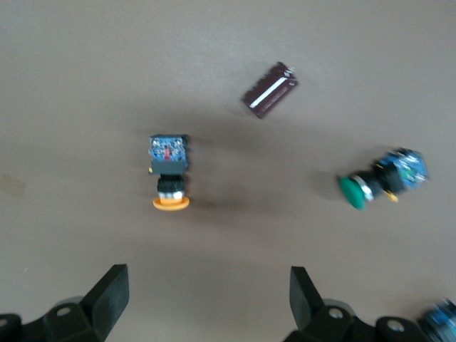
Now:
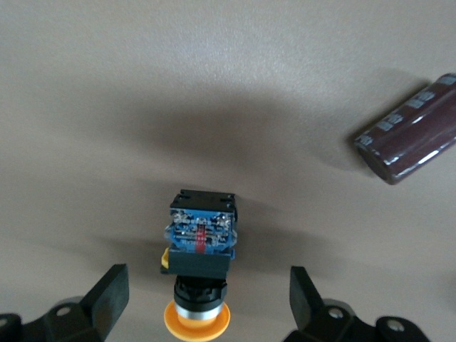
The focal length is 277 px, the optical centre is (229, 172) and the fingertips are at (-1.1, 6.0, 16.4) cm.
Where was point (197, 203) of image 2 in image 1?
[164, 136]
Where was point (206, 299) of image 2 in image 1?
[172, 187]
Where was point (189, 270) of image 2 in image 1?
[162, 171]
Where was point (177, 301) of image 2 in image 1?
[159, 190]
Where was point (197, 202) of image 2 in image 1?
[164, 135]
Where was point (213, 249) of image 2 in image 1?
[173, 158]
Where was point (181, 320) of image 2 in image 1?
[161, 201]
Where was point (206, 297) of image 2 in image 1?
[172, 185]
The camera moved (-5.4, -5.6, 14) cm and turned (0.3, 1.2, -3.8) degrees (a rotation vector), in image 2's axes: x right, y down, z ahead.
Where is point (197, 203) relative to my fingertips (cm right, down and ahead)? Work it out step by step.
Same point in image 1: (164, 136)
Lens distortion: small
Without the rotation = (164, 136) rotated by (-0.3, -1.2, 3.8) degrees = (160, 133)
Shift in y = 133 − 203 = -70 px
Pixels from centre = 133 − 172 = -39 px
Depth = (focal length × move down − pixels from centre × move ahead) / shift = (277 × (-5.6) − (-39) × 14) / (-70) = (-1551.2 − (-546)) / (-70) = -1005.2 / (-70) = 14.4 cm
Right of the camera = (x − centre x) × depth / focal length = (197 − 229) × 14.4 / 277 = -1.7 cm
Down from the camera = (y − centre y) × depth / focal length = (203 − 172) × 14.4 / 277 = 1.6 cm
Offset = (right, down, depth) − fingertips = (-1.7, 1.6, 14.4) − (-1.1, 6.0, 16.4) = (-0.6, -4.4, -2.0) cm
Between the fingers? no
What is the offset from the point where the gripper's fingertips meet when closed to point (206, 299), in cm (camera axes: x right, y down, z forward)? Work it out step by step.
Same point in image 1: (172, 187)
Lens distortion: small
Without the rotation = (172, 187) rotated by (-0.3, -1.2, 3.8) degrees = (165, 185)
Shift in y = 185 − 299 = -114 px
Pixels from centre = 185 − 172 = 13 px
Depth = (focal length × move down − pixels from centre × move ahead) / shift = (277 × (-5.6) − 13 × 14) / (-114) = (-1551.2 − 182) / (-114) = -1733.2 / (-114) = 15.2 cm
Right of the camera = (x − centre x) × depth / focal length = (206 − 229) × 15.2 / 277 = -1.3 cm
Down from the camera = (y − centre y) × depth / focal length = (299 − 172) × 15.2 / 277 = 7.0 cm
Offset = (right, down, depth) − fingertips = (-1.3, 7.0, 15.2) − (-1.1, 6.0, 16.4) = (-0.2, 1.0, -1.2) cm
Between the fingers? yes
